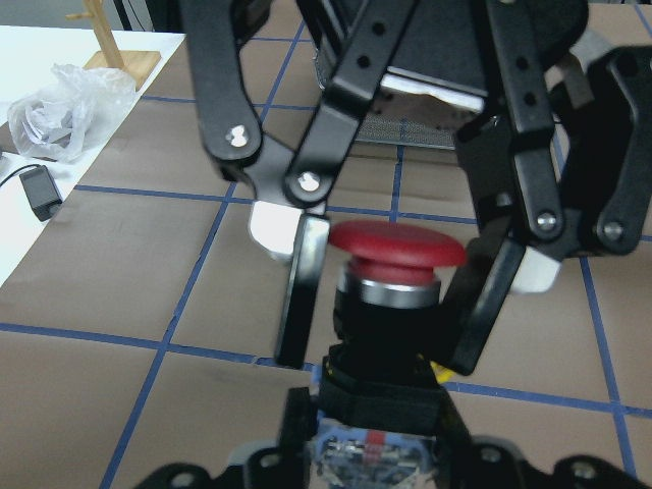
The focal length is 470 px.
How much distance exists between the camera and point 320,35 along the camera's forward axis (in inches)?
5.37

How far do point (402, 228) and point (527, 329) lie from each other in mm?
444

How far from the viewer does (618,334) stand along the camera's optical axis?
519 millimetres

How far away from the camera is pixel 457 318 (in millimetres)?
144

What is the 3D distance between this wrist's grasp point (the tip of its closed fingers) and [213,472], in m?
0.344

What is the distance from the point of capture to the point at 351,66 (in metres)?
0.121

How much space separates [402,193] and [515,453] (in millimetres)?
577

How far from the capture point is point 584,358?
0.503 m

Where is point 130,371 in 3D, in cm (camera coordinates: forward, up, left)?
(51.3, -13.6, 21.5)

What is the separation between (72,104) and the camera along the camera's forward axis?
868 mm

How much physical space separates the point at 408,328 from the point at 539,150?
65mm

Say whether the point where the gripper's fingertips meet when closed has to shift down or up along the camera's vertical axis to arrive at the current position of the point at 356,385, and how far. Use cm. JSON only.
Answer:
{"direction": "up", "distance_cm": 1.8}

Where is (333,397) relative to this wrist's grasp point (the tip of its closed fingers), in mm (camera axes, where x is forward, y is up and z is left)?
(-22, 13, 11)

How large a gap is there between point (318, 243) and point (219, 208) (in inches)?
22.05

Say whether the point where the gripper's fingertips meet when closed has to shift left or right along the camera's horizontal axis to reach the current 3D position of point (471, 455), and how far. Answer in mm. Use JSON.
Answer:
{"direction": "right", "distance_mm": 21}

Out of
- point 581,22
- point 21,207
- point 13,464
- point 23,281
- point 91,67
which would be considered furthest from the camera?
point 91,67

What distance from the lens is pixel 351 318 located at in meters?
0.138

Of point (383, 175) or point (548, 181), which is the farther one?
point (383, 175)

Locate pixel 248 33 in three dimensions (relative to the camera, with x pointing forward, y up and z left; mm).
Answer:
(138, 62, 24)

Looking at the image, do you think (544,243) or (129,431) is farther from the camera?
(129,431)

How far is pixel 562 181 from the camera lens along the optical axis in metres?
0.161

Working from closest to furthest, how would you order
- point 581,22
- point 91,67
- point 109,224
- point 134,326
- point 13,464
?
point 581,22 → point 13,464 → point 134,326 → point 109,224 → point 91,67

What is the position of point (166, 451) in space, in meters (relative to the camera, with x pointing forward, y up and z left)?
(0.457, -0.199, 0.157)

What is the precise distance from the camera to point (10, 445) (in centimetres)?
46.6

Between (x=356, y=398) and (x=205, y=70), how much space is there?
0.321ft

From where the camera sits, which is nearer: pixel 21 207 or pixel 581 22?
pixel 581 22

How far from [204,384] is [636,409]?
43.8 cm
